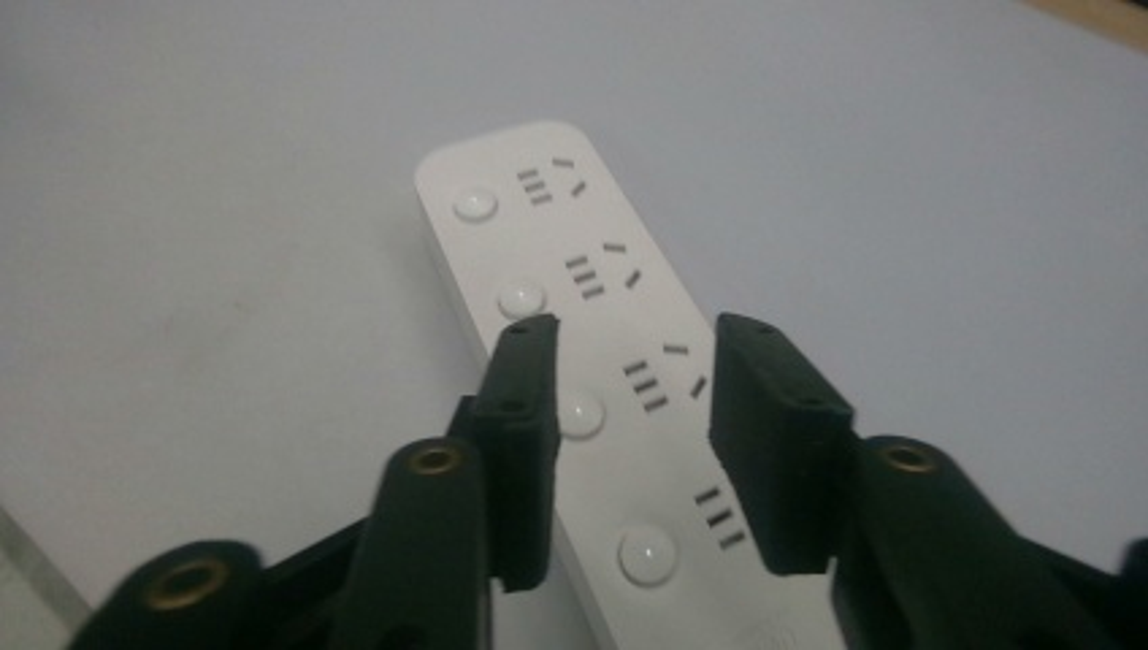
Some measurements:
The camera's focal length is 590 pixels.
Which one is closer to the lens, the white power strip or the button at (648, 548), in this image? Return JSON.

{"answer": "button"}

